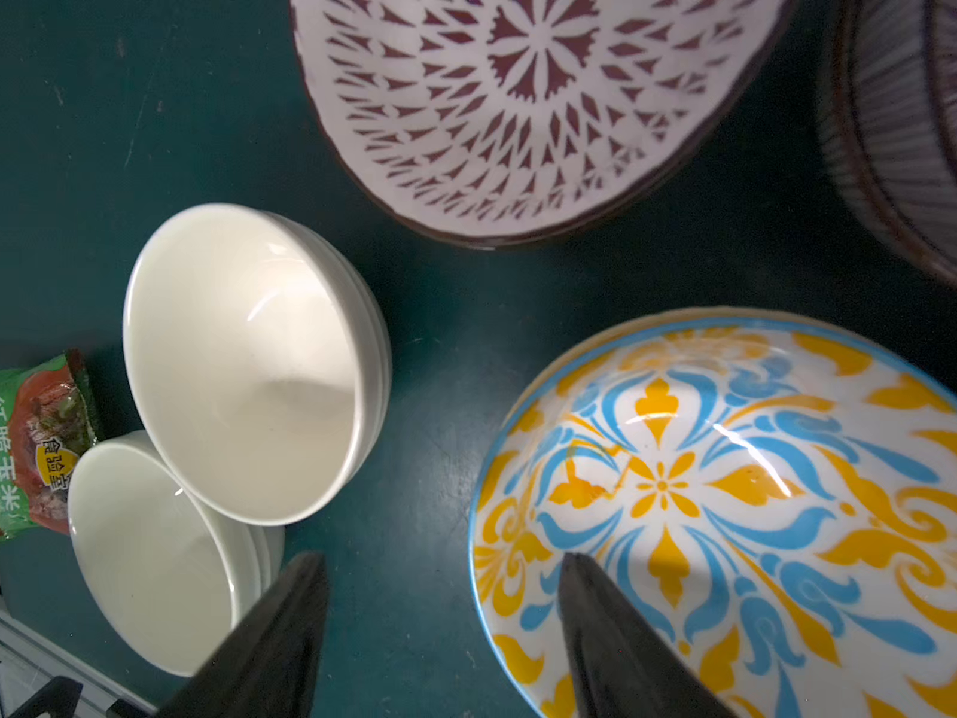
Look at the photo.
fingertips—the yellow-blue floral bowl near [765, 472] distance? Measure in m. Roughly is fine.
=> About 0.12 meters.
